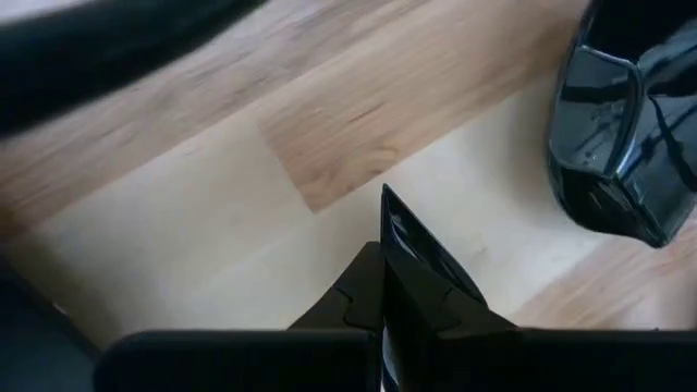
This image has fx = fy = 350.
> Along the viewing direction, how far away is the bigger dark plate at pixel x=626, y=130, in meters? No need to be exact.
0.14 m.
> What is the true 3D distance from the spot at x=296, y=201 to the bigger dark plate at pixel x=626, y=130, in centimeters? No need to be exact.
13 cm.
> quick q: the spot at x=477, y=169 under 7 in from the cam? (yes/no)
Yes.
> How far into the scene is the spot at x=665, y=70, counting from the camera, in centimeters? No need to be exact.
13 cm.
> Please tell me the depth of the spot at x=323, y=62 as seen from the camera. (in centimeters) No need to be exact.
12 cm.
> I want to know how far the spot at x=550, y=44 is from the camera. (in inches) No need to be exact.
5 in.
